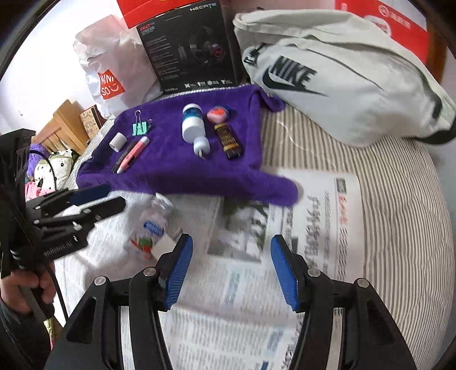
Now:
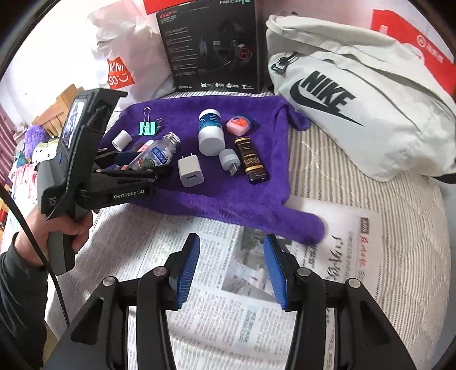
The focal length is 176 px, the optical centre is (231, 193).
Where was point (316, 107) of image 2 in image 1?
[285, 88]
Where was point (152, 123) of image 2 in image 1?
[143, 123]
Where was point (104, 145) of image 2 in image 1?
[103, 148]
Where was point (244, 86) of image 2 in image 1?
[223, 81]
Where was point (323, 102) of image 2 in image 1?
[290, 82]
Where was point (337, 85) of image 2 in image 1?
[299, 65]
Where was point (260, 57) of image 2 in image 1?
[234, 54]
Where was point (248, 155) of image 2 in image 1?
[225, 136]
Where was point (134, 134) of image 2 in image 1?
[128, 135]
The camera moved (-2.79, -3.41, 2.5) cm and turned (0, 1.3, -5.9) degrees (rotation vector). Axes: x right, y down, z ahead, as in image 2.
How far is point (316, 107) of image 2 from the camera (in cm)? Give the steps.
Match in image 1: (285, 88)
Lens distortion: too large to triangulate
Estimated depth: about 22.9 cm
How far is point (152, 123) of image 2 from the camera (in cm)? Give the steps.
Match in image 1: (143, 123)
Lens distortion: too large to triangulate
Estimated depth: about 28.0 cm
